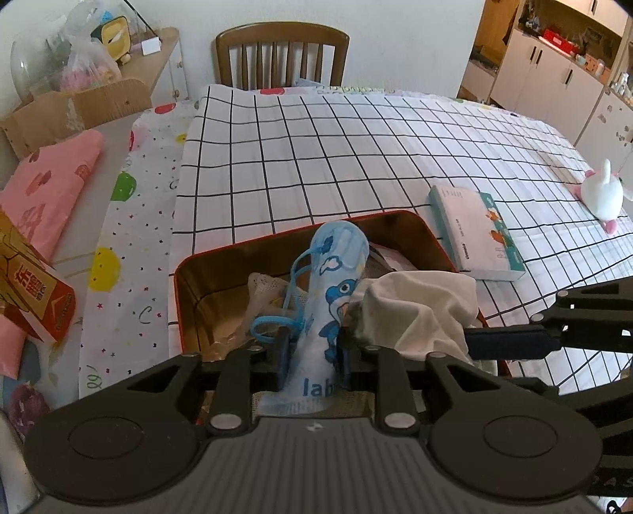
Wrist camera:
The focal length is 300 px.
<question>Say whether the tissue pack seen at [480, 233] is located less than 0.4 m from the camera that shot this. Return a boolean. Not visible? Then just say skip.</question>
<answer>true</answer>
